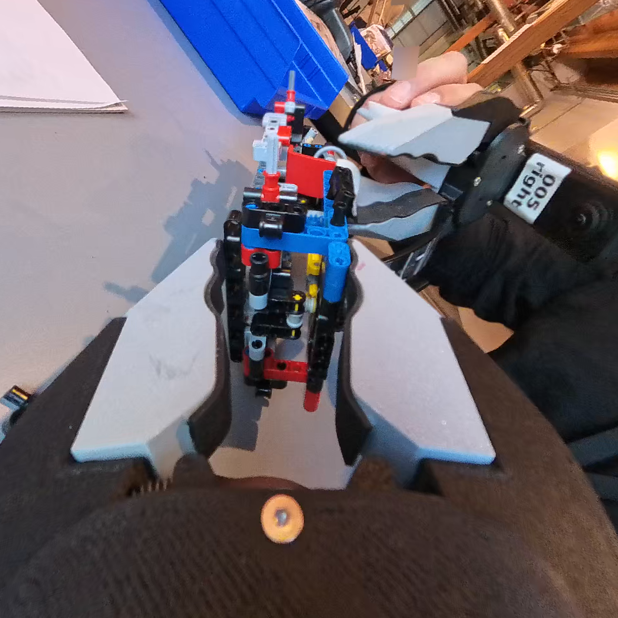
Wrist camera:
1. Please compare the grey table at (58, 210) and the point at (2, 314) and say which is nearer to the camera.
the point at (2, 314)
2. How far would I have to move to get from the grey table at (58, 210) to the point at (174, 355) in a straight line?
about 5.3 in
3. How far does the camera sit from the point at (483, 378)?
about 3.2 in
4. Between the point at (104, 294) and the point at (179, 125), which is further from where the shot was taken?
the point at (179, 125)
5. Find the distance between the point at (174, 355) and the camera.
about 3.2 in
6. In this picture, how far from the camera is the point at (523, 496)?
about 2.4 in
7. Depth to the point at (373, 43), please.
about 94.5 in
